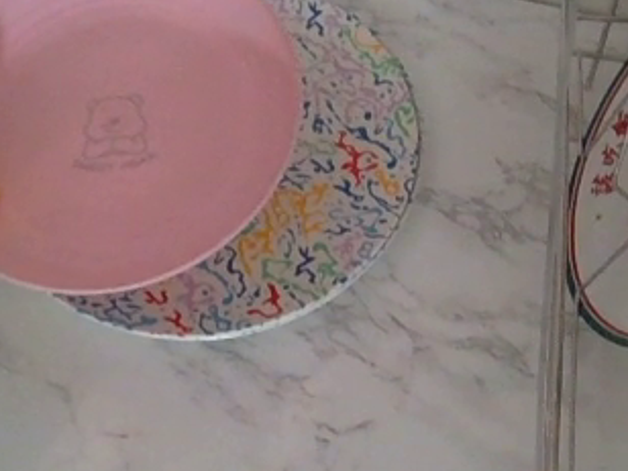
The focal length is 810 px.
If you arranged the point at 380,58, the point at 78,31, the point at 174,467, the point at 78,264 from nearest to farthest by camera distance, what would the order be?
the point at 78,264 → the point at 174,467 → the point at 78,31 → the point at 380,58

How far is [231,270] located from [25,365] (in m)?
0.125

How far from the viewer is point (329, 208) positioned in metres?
0.453

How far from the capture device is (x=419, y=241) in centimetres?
46.1

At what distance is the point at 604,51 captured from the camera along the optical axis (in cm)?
51.6

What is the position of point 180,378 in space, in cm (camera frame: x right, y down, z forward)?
(-7.1, 7.6, 42.2)

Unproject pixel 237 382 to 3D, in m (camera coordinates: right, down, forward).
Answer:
(-0.041, 0.078, 0.422)

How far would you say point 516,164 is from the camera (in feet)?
1.592

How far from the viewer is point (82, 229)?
38.8cm

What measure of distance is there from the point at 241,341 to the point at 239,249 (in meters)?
0.050

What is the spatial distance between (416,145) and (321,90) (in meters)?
0.072

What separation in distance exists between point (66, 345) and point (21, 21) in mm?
180

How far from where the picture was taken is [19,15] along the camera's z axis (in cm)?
42.4

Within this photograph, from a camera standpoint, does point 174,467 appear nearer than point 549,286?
Yes

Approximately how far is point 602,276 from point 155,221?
0.221 meters

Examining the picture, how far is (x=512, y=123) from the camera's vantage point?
1.639 feet

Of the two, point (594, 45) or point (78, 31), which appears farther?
point (594, 45)

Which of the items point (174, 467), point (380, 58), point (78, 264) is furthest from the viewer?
point (380, 58)

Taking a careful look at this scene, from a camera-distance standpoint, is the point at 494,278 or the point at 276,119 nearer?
the point at 276,119

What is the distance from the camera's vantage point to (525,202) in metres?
0.473

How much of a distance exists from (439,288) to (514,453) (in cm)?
9.4

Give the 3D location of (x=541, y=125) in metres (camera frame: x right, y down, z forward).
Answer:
(0.135, -0.066, 0.499)

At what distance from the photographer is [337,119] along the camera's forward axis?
18.97 inches
